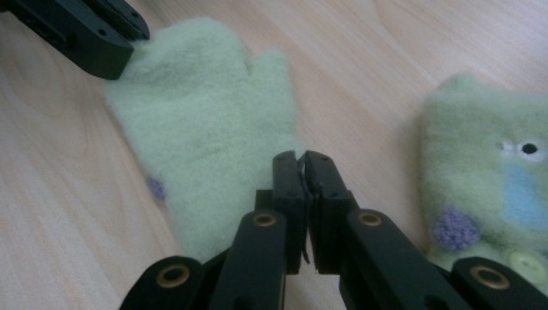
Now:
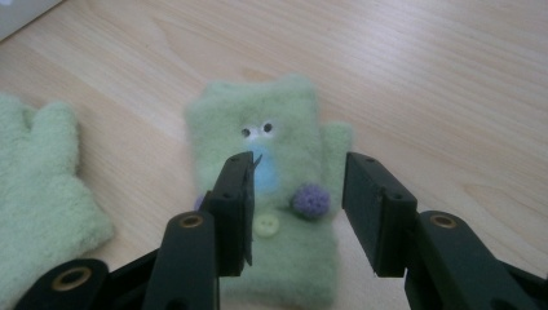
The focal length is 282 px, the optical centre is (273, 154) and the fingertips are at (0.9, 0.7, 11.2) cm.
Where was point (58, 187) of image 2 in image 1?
[286, 147]
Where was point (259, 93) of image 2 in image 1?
[534, 105]
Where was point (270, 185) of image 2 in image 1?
[537, 221]
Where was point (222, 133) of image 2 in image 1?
[481, 140]
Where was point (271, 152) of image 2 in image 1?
[535, 179]
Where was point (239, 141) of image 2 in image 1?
[497, 155]
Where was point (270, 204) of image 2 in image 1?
[535, 245]
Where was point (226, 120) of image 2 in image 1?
[490, 126]
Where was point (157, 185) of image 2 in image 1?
[363, 172]
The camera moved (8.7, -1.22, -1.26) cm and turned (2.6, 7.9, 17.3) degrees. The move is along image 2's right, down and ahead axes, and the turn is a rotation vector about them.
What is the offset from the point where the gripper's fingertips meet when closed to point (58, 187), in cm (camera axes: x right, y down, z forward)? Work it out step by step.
Same point in image 1: (286, 147)
Lens distortion: small
Without the rotation = (286, 147) rotated by (-2.6, -7.9, -17.3) degrees = (247, 162)
Parallax in x = 247 - 58 = 189 px
Pixels from centre = 247 - 273 = -26 px
Depth = (focal length * move right - pixels from centre * move ahead) / parallax = (282 * 8.7 - (-26) * (-1.26)) / 189 = (2453.4 - 32.76) / 189 = 2420.64 / 189 = 12.8 cm
Right of the camera = (x - centre x) * depth / focal length = (58 - 273) * 12.8 / 282 = -9.8 cm
Down from the camera = (y - centre y) * depth / focal length = (187 - 154) * 12.8 / 282 = 1.5 cm
From the fingertips = (right, down, depth) - fingertips = (-9.8, 1.5, 12.8) - (0.9, 0.7, 11.2) = (-10.7, 0.8, 1.6) cm
Between the fingers? no
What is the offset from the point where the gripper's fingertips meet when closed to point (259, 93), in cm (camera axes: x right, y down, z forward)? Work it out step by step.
Same point in image 1: (534, 105)
Lens distortion: small
Without the rotation = (534, 105) rotated by (-2.6, -7.9, -17.3) degrees = (447, 61)
Parallax in x = 447 - 259 = 188 px
Pixels from centre = 447 - 273 = 174 px
Depth = (focal length * move right - pixels from centre * move ahead) / parallax = (282 * 8.7 - 174 * (-1.26)) / 188 = (2453.4 - (-219.24)) / 188 = 2672.64 / 188 = 14.2 cm
Right of the camera = (x - centre x) * depth / focal length = (259 - 273) * 14.2 / 282 = -0.7 cm
Down from the camera = (y - centre y) * depth / focal length = (93 - 154) * 14.2 / 282 = -3.1 cm
From the fingertips = (right, down, depth) - fingertips = (-0.7, -3.1, 14.2) - (0.9, 0.7, 11.2) = (-1.6, -3.8, 3.0) cm
Between the fingers? no
